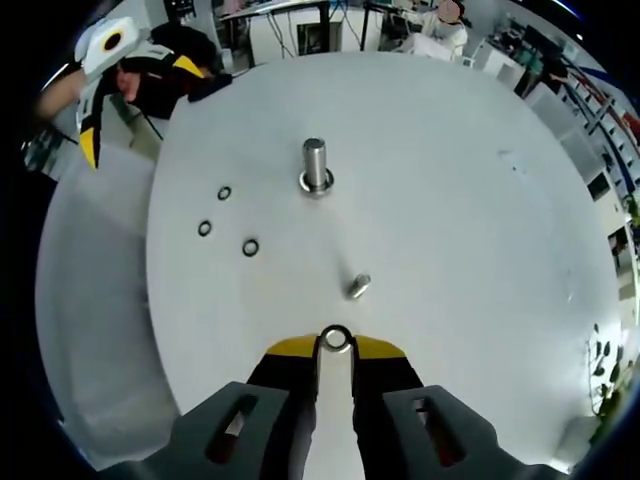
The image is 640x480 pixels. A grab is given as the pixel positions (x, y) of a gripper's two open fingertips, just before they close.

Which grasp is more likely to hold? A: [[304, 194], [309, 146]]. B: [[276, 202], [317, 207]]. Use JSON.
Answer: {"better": "A", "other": "misses"}

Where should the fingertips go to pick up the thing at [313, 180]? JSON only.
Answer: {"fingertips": [[296, 166], [333, 167]]}

